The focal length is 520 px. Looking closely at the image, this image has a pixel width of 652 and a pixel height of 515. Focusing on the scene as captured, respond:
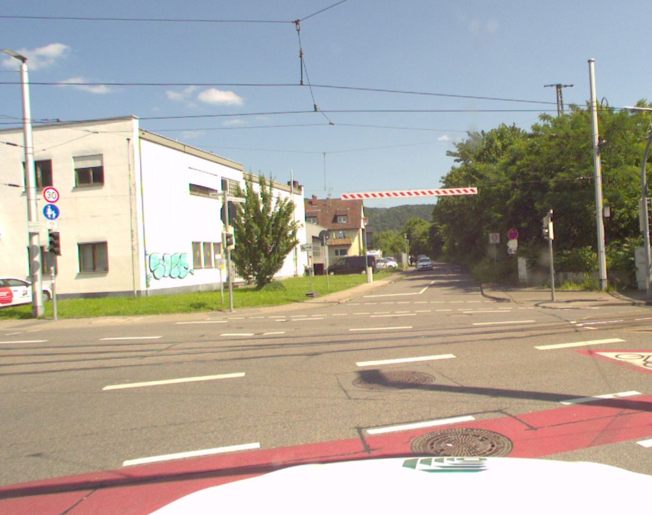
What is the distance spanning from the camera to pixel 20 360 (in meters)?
11.2

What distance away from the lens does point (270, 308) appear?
69.5ft

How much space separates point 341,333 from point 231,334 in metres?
2.90

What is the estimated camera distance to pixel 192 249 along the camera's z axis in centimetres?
3161

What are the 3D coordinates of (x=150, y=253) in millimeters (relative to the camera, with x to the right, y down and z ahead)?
(-8377, -203, 28739)

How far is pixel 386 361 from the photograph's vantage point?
305 inches

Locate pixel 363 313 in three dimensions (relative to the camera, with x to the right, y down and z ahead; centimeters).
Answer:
(137, 186, 1741)

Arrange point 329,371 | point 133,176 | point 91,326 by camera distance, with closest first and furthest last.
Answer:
point 329,371
point 91,326
point 133,176

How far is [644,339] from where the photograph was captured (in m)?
7.86

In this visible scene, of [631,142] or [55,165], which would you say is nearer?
[631,142]

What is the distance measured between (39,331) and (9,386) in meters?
10.7

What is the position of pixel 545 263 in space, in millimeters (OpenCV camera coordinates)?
(10101, 273, 22298)

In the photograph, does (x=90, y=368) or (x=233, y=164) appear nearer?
(x=90, y=368)

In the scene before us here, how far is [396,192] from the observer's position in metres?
20.5

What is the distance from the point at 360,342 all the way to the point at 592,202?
737 inches

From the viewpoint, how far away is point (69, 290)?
95.0 feet

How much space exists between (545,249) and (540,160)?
5882mm

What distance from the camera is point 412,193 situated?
20.5m

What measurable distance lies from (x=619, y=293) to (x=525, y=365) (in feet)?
47.1

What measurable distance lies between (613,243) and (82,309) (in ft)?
72.7

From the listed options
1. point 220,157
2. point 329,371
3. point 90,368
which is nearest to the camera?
point 329,371

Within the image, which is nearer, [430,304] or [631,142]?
[430,304]

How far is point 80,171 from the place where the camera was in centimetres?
3037
